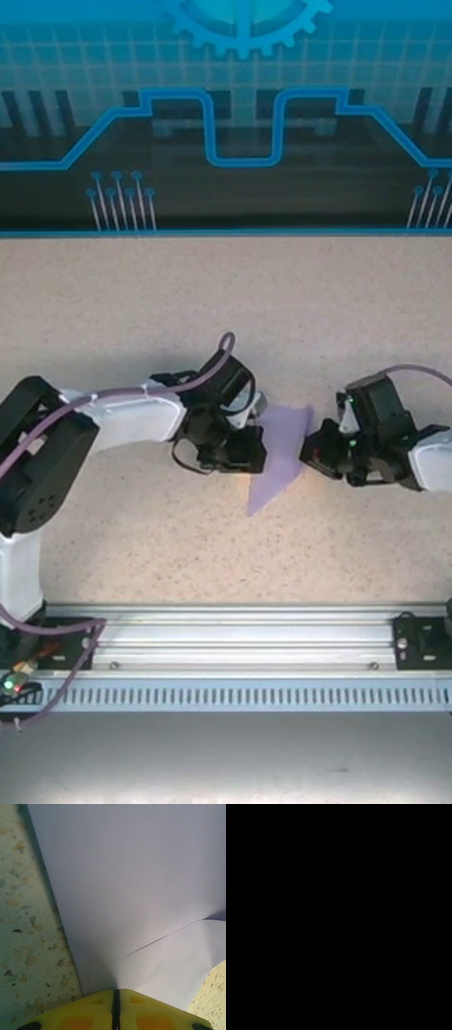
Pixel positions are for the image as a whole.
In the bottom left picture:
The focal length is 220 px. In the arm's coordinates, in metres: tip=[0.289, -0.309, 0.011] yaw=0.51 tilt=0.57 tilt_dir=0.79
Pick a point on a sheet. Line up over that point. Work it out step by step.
Sheet: at (157, 870)
Where the gripper would land: (114, 998)
Offset right in the picture ≈ 0.019 m
Offset up in the picture ≈ 0.054 m
Picture right, in the arm's axes = (cos(yaw), sin(yaw)) = (cos(0.51), sin(0.51)) = (0.873, 0.488)
Picture up, in the arm's axes = (-sin(yaw), cos(yaw)) = (-0.488, 0.873)
Move = offset right × picture right + offset up × picture up = 0.019 × (0.873, 0.488) + 0.054 × (-0.488, 0.873) = (-0.010, 0.056) m
Goal = tip + move = (0.289, -0.309) + (-0.010, 0.056) = (0.279, -0.253) m
Distance to move = √((-0.010)² + 0.056²) = 0.057 m
Lined up before the move (within 0.02 m)? 0.057 ≥ 0.02, so no
